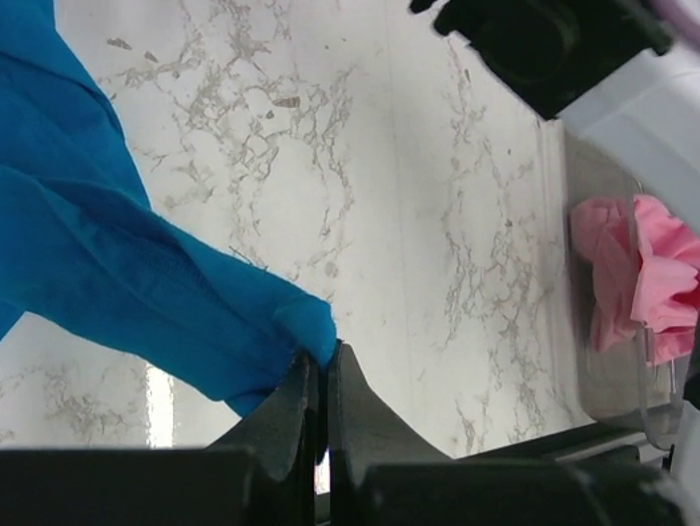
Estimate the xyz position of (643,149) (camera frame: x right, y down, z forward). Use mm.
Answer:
(137, -53, 249)

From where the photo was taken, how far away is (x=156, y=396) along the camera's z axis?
0.315 meters

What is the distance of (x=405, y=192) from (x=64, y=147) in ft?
0.931

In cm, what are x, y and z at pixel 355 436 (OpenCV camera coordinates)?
(0.1, 2.7, 8.0)

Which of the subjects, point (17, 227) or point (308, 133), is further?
point (308, 133)

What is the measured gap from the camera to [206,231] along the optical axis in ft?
1.156

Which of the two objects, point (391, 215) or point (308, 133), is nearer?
point (308, 133)

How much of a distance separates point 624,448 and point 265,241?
53.0cm

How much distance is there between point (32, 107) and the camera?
0.918 feet

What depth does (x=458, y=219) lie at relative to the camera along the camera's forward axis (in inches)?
20.37

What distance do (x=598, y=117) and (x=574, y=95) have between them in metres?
0.016

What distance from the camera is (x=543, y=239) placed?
60.6 cm

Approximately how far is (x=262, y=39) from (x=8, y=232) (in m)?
0.252

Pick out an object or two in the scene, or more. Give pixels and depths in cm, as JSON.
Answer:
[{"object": "blue t-shirt", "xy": [44, 232], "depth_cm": 22.5}]

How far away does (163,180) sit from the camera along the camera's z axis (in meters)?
0.339

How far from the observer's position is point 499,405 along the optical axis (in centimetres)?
51.8

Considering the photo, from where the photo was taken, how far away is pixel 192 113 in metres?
0.358

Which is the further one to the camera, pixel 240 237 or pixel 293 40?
pixel 293 40
